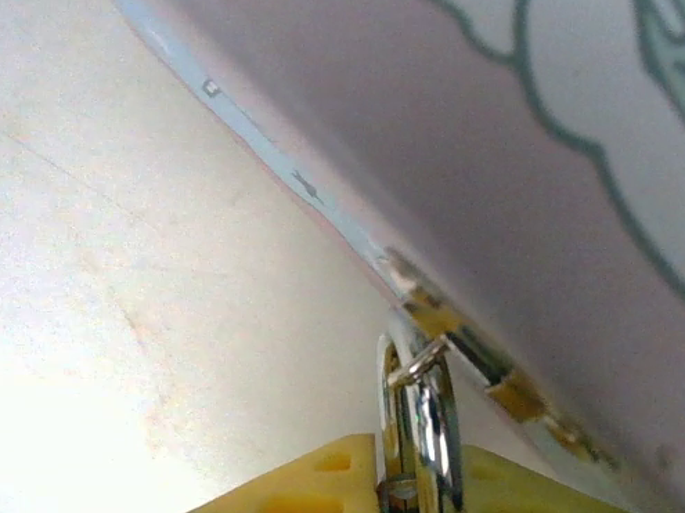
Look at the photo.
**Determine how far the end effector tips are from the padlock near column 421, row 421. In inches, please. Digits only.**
1

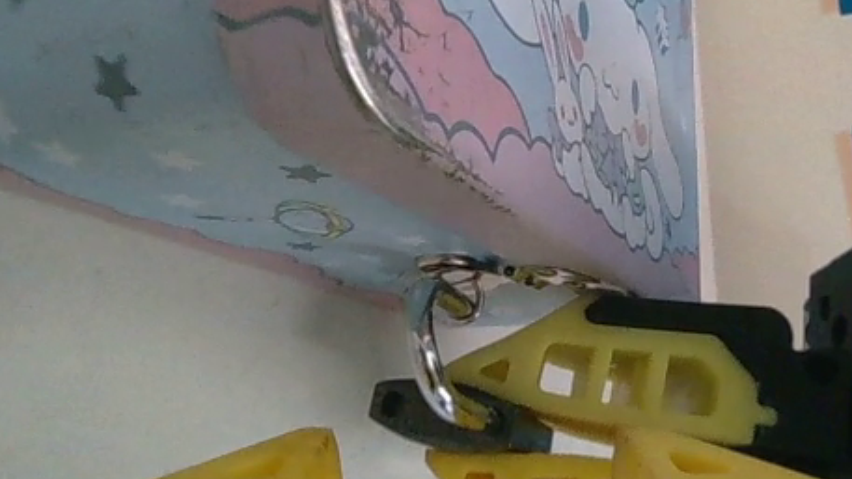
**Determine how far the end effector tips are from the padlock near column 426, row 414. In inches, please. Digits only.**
2

